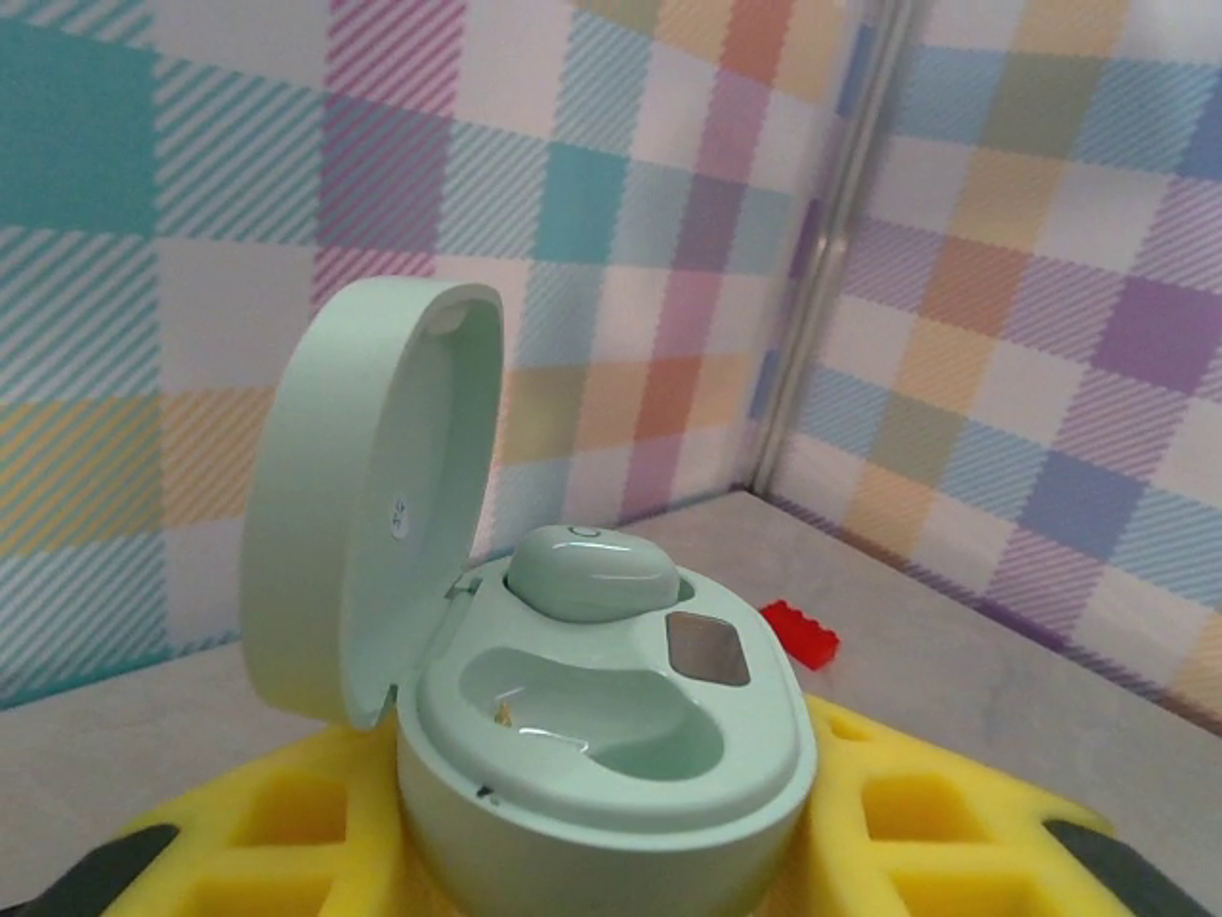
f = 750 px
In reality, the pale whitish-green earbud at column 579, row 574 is 0.011 metres wide.
